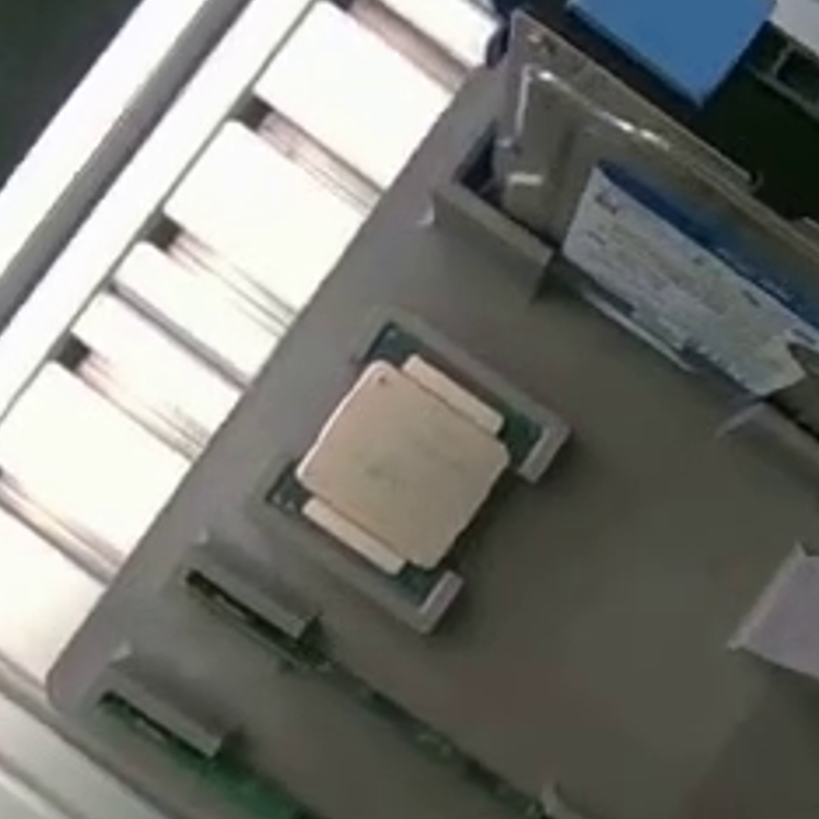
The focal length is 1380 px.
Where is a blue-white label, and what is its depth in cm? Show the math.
Location: (656, 260)
Edge pixels: (579, 209), (802, 372)
Size in pixels = sqrt((802 - 579)**2 + (372 - 209)**2) = 276 px
Real size ~ 5.8 cm
Depth = focal length * real size / size in pixels = 1380 * 5.8 / 276 = 29.0 cm
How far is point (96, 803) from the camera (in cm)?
36.9
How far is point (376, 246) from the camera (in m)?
0.36
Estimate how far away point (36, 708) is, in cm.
36.9
